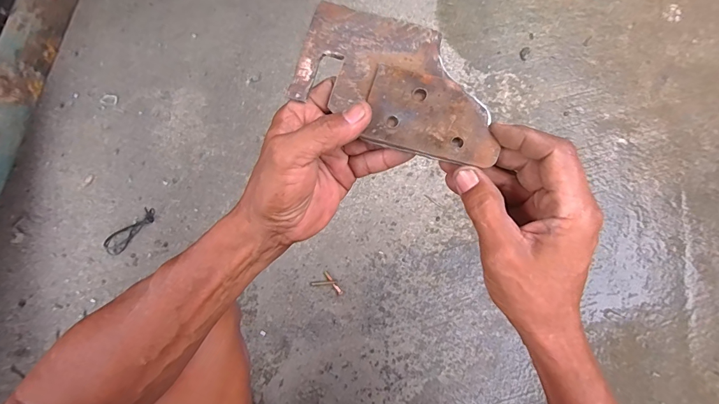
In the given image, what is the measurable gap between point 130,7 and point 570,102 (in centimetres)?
105.3

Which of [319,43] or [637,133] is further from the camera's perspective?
[637,133]

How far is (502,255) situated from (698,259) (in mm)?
761

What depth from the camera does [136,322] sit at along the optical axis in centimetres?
27.8

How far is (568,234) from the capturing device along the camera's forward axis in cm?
22.0

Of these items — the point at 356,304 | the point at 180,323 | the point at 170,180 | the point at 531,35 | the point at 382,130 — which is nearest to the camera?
the point at 382,130

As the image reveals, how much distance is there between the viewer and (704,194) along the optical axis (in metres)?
0.758

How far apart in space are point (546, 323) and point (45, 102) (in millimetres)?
1036

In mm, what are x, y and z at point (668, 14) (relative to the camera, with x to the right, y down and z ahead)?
(746, -454, 889)

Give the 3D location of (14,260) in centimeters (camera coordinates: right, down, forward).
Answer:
(-67.2, 11.5, 71.8)

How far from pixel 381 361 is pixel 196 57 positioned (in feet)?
2.526

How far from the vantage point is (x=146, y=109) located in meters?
0.811

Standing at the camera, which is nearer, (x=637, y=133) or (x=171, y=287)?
(x=171, y=287)

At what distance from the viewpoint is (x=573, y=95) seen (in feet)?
2.692

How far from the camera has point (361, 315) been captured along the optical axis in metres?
0.685

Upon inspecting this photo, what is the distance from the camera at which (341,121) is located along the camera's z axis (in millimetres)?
248

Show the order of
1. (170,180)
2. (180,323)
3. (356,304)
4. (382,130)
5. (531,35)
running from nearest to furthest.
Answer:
(382,130) < (180,323) < (356,304) < (170,180) < (531,35)

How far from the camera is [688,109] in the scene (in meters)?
0.813

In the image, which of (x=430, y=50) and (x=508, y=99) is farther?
(x=508, y=99)

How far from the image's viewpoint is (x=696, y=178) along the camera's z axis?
2.512 feet

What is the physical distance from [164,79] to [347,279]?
0.610 metres

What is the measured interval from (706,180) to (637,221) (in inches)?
7.57

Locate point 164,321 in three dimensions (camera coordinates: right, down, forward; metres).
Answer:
(-0.149, 0.091, 0.281)
